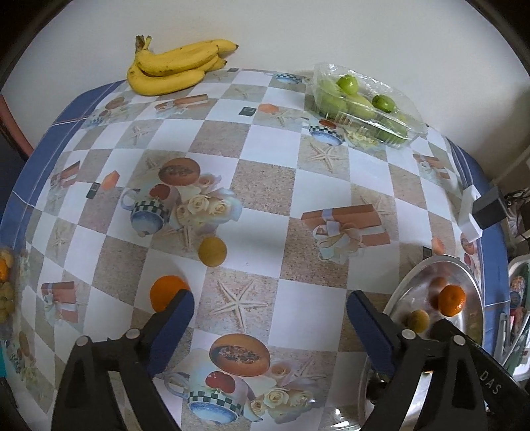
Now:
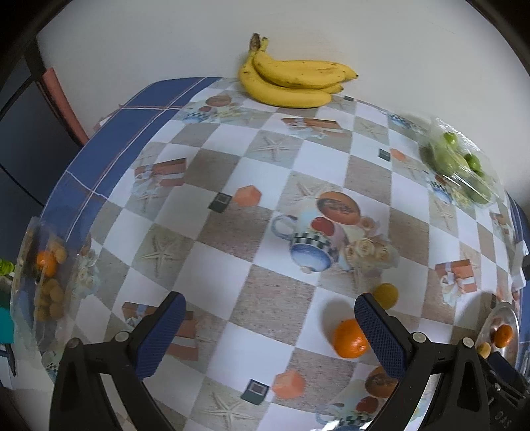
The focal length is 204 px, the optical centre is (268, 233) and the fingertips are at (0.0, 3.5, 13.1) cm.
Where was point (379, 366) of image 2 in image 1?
[222, 335]
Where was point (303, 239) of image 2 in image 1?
[141, 206]
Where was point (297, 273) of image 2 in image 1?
[135, 237]
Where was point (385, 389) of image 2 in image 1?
[239, 365]
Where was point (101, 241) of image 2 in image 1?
[30, 241]
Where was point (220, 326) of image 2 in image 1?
[87, 290]
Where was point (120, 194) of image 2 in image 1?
[41, 201]
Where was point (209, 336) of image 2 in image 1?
[82, 300]
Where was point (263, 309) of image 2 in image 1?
[111, 273]
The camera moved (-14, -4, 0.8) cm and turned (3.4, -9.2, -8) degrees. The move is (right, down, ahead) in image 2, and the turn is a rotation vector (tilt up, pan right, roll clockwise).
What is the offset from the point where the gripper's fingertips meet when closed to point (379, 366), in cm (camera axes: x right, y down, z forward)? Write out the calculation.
Match in image 1: (222, 335)
Lens distortion: too large to triangulate
Depth by eye ≈ 15.3 cm
Right of the camera ≈ 11.3 cm
Down from the camera ≈ 13.6 cm
From the fingertips = (right, down, depth) - fingertips = (11.3, 13.6, 15.3) - (0.0, 3.5, 13.1) = (11.3, 10.1, 2.2) cm
Is that point where the fingertips would close? no
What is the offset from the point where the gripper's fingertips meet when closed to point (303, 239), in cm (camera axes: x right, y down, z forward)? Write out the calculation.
Match in image 1: (141, 206)
Lens distortion: too large to triangulate
Depth by eye ≈ 20.8 cm
Right of the camera = (x - centre x) · depth / focal length = (303 - 268) · 20.8 / 204 = 3.6 cm
Down from the camera = (y - centre y) · depth / focal length = (239 - 233) · 20.8 / 204 = 0.6 cm
From the fingertips = (right, down, depth) - fingertips = (3.6, 0.6, 20.8) - (0.0, 3.5, 13.1) = (3.6, -2.9, 7.7) cm
Is that point where the fingertips would close? no
